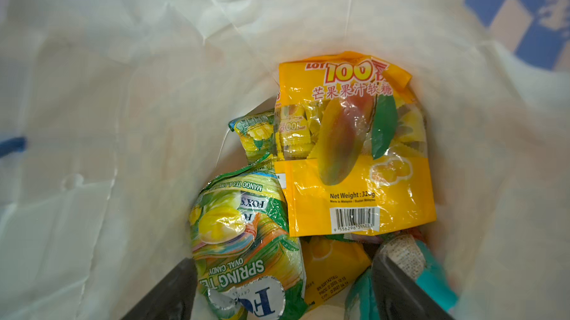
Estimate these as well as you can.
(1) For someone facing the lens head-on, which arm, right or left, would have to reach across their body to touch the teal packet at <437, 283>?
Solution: right
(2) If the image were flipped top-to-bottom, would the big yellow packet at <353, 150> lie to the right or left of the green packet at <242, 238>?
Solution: right
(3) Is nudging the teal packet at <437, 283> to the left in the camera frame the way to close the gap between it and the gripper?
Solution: yes
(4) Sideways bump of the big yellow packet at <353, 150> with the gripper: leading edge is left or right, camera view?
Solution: right
